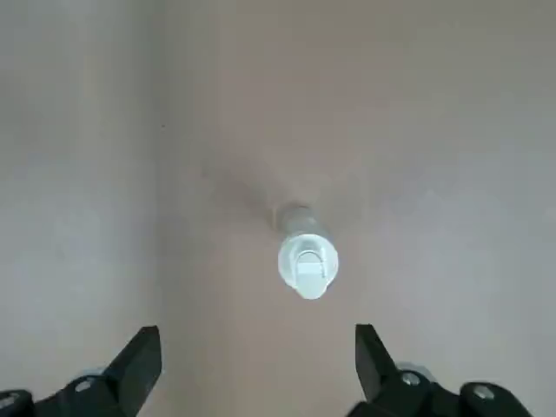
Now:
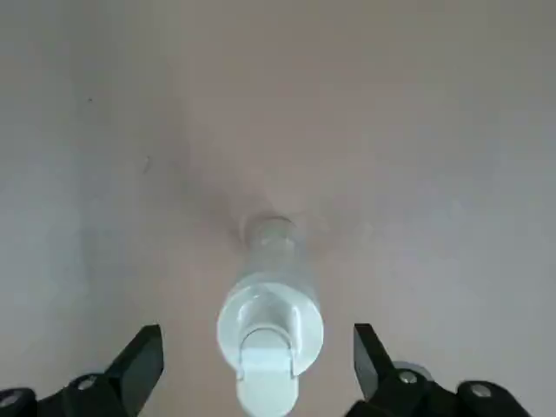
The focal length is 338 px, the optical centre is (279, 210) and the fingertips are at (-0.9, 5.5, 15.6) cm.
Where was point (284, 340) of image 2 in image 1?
[319, 258]
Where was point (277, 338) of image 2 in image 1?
[314, 257]
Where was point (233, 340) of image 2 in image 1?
[289, 268]
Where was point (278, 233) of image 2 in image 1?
[303, 215]
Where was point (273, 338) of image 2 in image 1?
[312, 257]
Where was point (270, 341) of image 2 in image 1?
[311, 259]
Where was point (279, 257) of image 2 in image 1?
[307, 228]
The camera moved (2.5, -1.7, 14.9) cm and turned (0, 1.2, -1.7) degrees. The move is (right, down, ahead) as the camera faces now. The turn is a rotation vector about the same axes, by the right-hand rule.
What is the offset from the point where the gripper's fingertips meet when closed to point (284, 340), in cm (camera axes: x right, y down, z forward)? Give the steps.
Same point in image 1: (319, 258)
Lens distortion: small
Without the rotation = (319, 258) rotated by (0, -1.2, 1.7) degrees = (310, 259)
Parallax in y = 259 - 340 = -81 px
Pixels from centre = 259 - 210 = 49 px
Depth = (focal length * move down - pixels from centre * move ahead) / parallax = (338 * (-1.7) - 49 * 14.9) / (-81) = (-574.6 - 730.1) / (-81) = -1304.7 / (-81) = 16.1 cm
Right of the camera = (x - centre x) * depth / focal length = (284 - 279) * 16.1 / 338 = 0.2 cm
Down from the camera = (y - centre y) * depth / focal length = (340 - 210) * 16.1 / 338 = 6.2 cm
From the fingertips = (right, down, depth) - fingertips = (0.2, 6.2, 16.1) - (-0.9, 5.5, 15.6) = (1.1, 0.7, 0.5) cm
Between the fingers? yes
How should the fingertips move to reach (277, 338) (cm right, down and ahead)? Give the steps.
Same point in image 1: (314, 257)
Lens distortion: small
Without the rotation = (314, 257) rotated by (0, -1.2, 1.7) degrees = (305, 258)
Parallax in y = 258 - 338 = -80 px
Pixels from centre = 258 - 210 = 48 px
Depth = (focal length * move down - pixels from centre * move ahead) / parallax = (338 * (-1.7) - 48 * 14.9) / (-80) = (-574.6 - 715.2) / (-80) = -1289.8 / (-80) = 16.1 cm
Right of the camera = (x - centre x) * depth / focal length = (277 - 279) * 16.1 / 338 = -0.1 cm
Down from the camera = (y - centre y) * depth / focal length = (338 - 210) * 16.1 / 338 = 6.1 cm
From the fingertips = (right, down, depth) - fingertips = (-0.1, 6.1, 16.1) - (-0.9, 5.5, 15.6) = (0.8, 0.6, 0.5) cm
Between the fingers? yes
